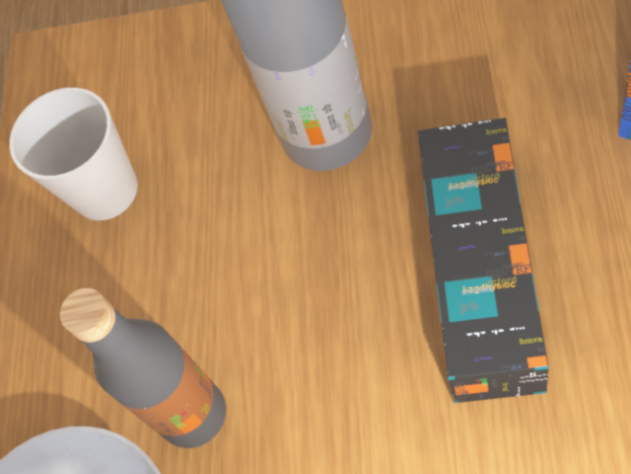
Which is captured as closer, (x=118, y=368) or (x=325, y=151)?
(x=118, y=368)

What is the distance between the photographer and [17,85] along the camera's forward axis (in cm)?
101.3

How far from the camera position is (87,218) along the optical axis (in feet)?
3.034

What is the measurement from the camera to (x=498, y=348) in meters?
0.727

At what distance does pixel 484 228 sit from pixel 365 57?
0.837 ft

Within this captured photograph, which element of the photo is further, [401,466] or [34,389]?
[34,389]

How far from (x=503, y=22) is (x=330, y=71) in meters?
0.239

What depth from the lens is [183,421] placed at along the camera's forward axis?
750 mm

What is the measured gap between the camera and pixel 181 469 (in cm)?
80.1

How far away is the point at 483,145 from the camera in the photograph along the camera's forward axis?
804 mm

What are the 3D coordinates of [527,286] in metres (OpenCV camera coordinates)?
(0.161, 0.038, 0.744)

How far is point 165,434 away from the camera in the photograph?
0.769m

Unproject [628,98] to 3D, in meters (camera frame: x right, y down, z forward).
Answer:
(0.256, -0.113, 0.803)

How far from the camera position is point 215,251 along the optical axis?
34.79 inches

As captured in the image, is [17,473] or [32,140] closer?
[17,473]

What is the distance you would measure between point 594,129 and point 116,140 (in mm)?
419

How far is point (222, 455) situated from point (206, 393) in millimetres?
67

